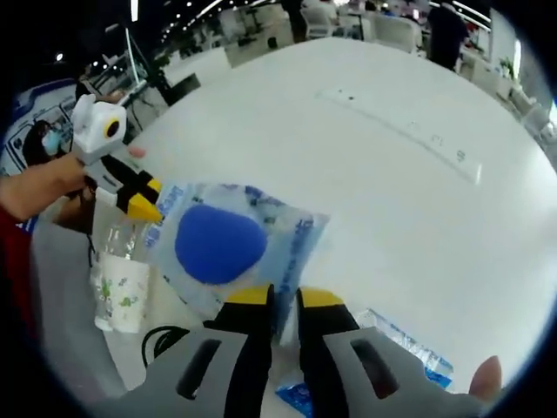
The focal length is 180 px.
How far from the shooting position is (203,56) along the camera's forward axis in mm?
1258

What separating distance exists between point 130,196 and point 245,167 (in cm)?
15.2

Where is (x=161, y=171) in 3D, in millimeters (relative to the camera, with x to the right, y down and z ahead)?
(-216, -61, 276)

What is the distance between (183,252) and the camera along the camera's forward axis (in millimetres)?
167

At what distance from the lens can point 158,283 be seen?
168mm

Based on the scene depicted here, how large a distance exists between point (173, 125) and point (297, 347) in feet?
1.621

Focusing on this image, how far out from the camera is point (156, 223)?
0.643 ft

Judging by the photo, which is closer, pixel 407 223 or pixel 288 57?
pixel 407 223

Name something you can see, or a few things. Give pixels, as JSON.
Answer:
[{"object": "blue packet", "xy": [418, 353]}]

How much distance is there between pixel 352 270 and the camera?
0.138m

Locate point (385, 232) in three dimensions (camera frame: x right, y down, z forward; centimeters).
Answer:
(9.2, 2.4, 14.6)

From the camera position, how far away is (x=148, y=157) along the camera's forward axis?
1.080 ft

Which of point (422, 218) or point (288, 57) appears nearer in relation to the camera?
point (422, 218)

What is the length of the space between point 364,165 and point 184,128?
0.364m

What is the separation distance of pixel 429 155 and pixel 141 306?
0.382 m

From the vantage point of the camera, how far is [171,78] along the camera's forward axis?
1.241 meters

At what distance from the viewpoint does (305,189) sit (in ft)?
0.617

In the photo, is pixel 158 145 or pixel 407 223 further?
pixel 158 145
